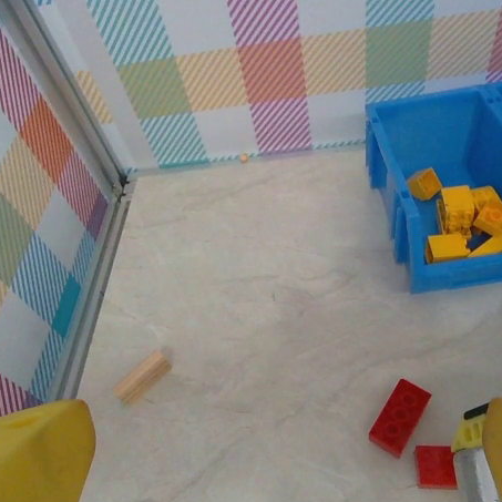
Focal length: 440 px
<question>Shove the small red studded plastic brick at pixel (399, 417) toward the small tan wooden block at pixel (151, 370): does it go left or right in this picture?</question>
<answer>left</answer>
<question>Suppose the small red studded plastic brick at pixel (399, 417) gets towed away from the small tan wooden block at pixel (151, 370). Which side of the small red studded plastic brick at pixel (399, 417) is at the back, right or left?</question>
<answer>left</answer>
